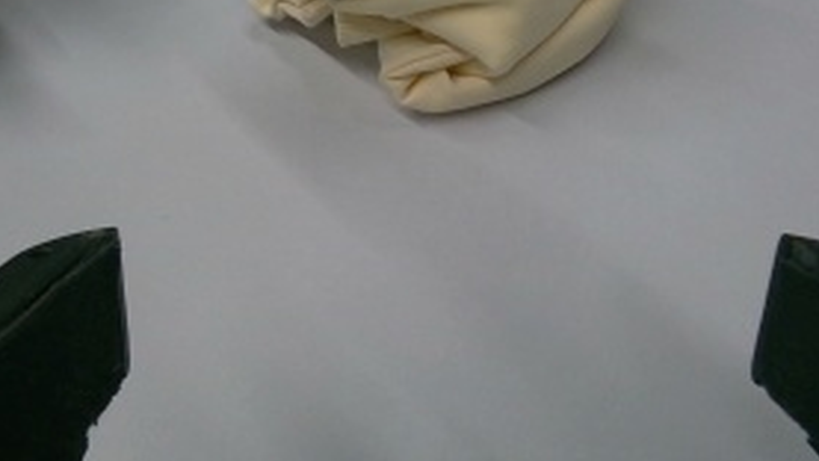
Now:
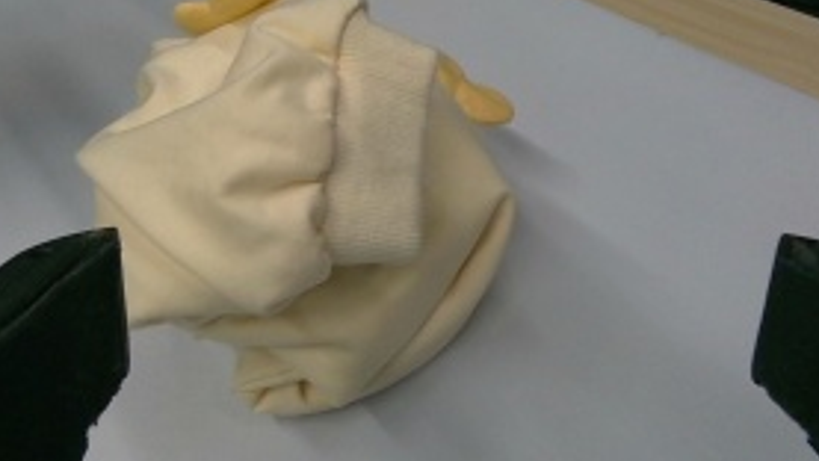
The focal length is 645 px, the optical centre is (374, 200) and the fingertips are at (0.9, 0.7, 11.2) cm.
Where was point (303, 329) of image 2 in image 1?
out of view
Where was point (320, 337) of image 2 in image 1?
out of view
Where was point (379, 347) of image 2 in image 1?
[537, 16]
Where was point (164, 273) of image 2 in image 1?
out of view
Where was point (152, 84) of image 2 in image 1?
out of view
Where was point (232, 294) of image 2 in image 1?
out of view
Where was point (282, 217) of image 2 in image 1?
out of view
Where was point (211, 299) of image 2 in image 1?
out of view
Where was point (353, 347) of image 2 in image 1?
[516, 2]
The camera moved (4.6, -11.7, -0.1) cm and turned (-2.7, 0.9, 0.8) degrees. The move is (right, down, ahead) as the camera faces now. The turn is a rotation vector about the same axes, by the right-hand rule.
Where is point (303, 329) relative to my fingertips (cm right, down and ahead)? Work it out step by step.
In image 1: out of view, so can't triangulate
Depth: about 19.7 cm
Right of the camera = (x - centre x) * depth / focal length = (303 - 374) * 19.7 / 645 = -2.2 cm
Down from the camera = (y - centre y) * depth / focal length = (329 - 200) * 19.7 / 645 = 3.9 cm
Offset = (right, down, depth) - fingertips = (-2.2, 3.9, 19.7) - (0.9, 0.7, 11.2) = (-3.1, 3.2, 8.5) cm
Between the fingers? no
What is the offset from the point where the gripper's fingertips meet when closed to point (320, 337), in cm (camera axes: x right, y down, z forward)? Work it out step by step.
In image 1: out of view, so can't triangulate
Depth: about 19.8 cm
Right of the camera = (x - centre x) * depth / focal length = (320 - 374) * 19.8 / 645 = -1.7 cm
Down from the camera = (y - centre y) * depth / focal length = (337 - 200) * 19.8 / 645 = 4.2 cm
Offset = (right, down, depth) - fingertips = (-1.7, 4.2, 19.8) - (0.9, 0.7, 11.2) = (-2.6, 3.5, 8.6) cm
Between the fingers? no
